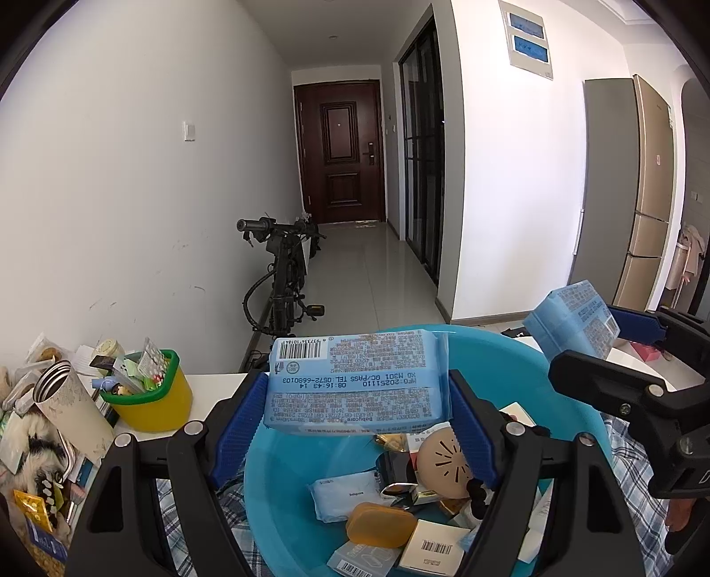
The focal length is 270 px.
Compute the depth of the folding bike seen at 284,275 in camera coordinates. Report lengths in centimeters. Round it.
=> The depth is 99 cm.
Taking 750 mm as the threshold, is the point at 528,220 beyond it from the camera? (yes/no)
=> yes
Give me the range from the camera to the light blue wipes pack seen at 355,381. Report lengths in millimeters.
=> 106 mm from the camera.
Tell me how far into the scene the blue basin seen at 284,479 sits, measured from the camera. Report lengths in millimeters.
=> Depth: 199 mm.
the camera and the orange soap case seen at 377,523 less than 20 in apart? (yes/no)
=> yes
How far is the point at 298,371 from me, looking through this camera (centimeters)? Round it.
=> Maybe 11 cm.
